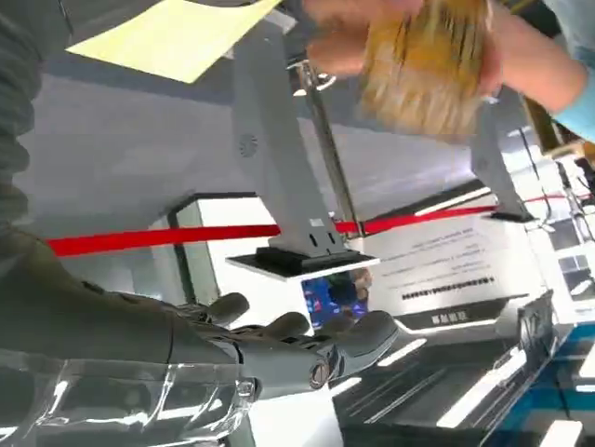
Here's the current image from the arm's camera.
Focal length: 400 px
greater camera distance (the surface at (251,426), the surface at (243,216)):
The surface at (243,216)
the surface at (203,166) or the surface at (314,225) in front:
The surface at (314,225)
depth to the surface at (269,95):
4.8 feet
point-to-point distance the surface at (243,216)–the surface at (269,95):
7.4 feet
